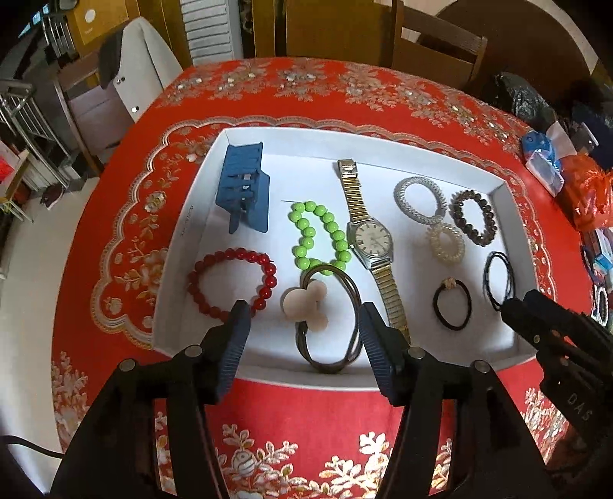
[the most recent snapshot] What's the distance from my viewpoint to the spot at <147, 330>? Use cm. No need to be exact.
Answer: 16
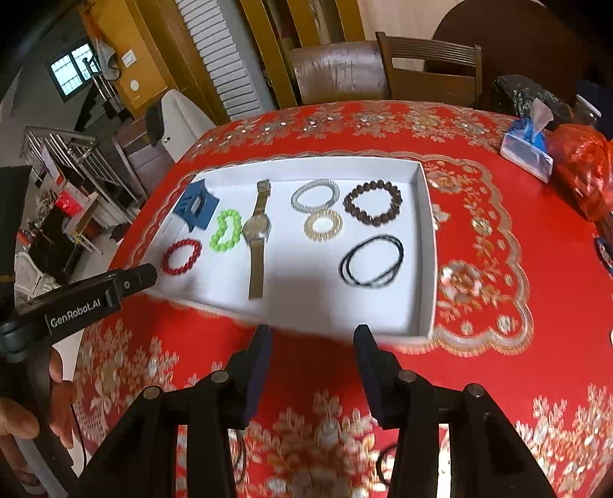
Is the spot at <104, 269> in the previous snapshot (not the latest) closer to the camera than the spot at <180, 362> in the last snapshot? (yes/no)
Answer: yes
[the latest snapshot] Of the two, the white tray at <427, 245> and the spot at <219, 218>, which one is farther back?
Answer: spot at <219, 218>
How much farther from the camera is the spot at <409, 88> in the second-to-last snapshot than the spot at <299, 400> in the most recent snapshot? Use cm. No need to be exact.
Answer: 16
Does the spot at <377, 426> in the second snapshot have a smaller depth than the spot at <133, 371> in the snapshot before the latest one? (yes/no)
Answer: no
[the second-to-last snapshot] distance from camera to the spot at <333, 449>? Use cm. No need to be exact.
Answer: 13
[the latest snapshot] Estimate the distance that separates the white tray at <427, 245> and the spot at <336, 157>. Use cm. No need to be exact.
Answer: 16
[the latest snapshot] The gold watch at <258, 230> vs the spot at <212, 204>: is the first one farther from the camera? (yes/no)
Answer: no
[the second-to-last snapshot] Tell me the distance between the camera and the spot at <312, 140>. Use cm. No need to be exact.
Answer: 21
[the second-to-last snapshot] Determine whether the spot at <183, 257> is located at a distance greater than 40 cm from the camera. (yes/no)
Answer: no
